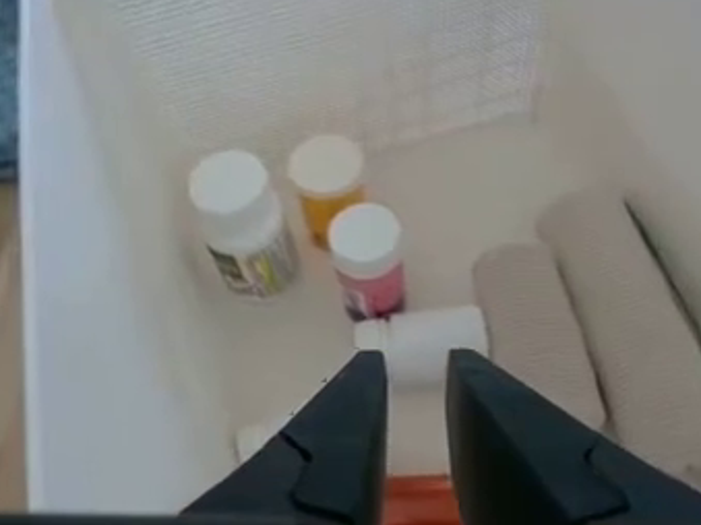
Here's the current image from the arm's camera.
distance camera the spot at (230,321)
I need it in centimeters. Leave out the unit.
42.0

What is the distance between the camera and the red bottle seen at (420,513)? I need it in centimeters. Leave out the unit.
32.1

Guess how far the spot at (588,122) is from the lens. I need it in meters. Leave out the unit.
0.438

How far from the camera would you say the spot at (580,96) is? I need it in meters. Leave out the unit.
0.437

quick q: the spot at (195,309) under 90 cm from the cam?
yep

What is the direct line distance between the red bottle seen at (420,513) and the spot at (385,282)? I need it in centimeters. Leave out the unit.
12.0

